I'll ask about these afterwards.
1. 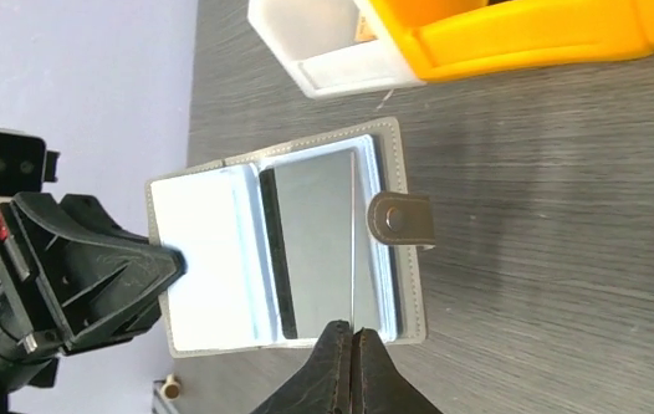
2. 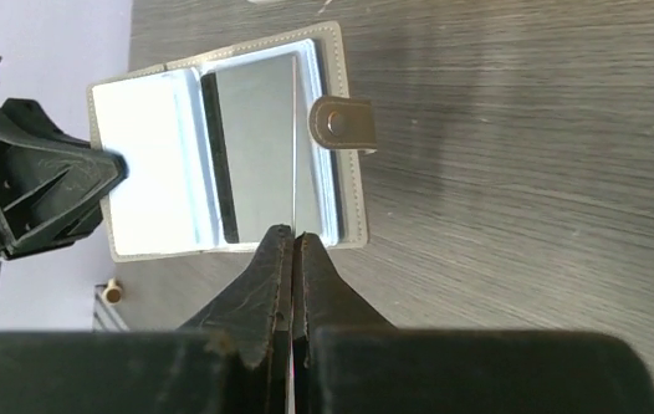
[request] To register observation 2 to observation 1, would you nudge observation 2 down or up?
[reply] down
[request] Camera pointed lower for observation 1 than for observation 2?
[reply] no
